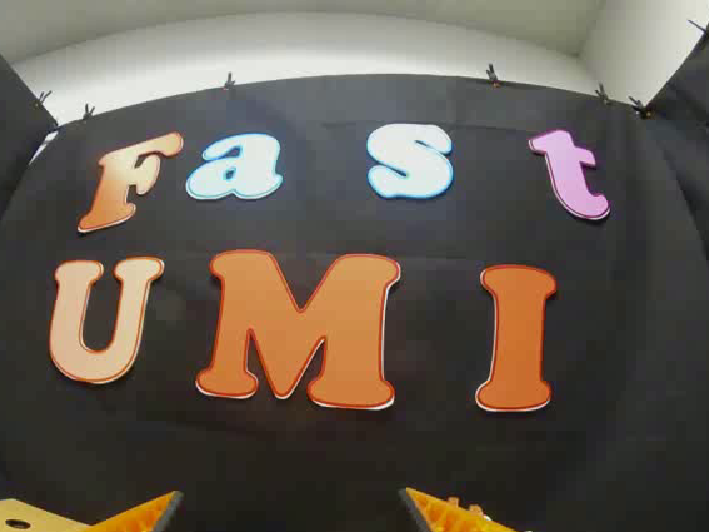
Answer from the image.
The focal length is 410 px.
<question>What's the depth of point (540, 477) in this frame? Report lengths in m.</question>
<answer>~0.596 metres</answer>
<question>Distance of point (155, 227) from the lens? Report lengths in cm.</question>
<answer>~84.2 centimetres</answer>
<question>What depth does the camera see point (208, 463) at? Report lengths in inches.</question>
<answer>~24.7 inches</answer>
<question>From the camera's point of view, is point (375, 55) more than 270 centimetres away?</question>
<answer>no</answer>
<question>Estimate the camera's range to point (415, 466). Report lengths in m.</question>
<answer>~0.634 metres</answer>
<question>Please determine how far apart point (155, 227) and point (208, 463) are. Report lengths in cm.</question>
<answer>~60.6 centimetres</answer>
